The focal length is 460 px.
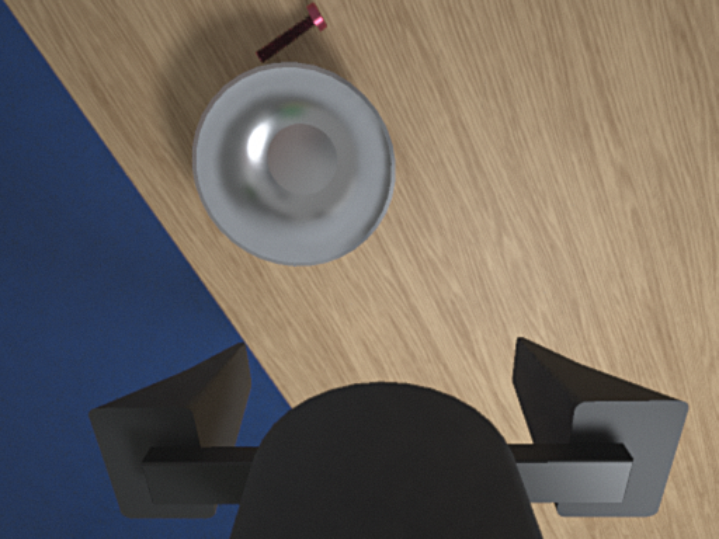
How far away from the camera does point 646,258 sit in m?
0.42

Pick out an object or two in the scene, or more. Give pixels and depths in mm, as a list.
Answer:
- bolt (292, 34): 337 mm
- bowl (294, 164): 383 mm

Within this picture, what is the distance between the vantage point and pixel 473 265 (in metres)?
0.42

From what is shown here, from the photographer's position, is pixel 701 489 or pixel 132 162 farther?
pixel 701 489

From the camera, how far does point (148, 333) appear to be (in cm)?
135.0

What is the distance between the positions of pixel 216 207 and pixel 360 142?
123 millimetres

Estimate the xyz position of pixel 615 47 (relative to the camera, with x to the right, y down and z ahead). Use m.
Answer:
(0.195, -0.169, 0.351)

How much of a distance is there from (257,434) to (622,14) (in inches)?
57.81

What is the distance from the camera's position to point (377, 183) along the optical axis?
0.36 meters

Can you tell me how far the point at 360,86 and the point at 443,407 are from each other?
1.051ft

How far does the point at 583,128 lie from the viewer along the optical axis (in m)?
0.38

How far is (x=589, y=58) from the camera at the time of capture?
35.4 centimetres

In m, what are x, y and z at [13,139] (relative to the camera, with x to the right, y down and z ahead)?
(-0.846, -0.317, 1.129)

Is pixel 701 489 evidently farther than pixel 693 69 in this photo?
Yes

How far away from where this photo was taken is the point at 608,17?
0.34 meters

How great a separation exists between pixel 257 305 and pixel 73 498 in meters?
1.68

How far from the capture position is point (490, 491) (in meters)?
0.08

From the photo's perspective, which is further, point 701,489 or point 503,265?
point 701,489
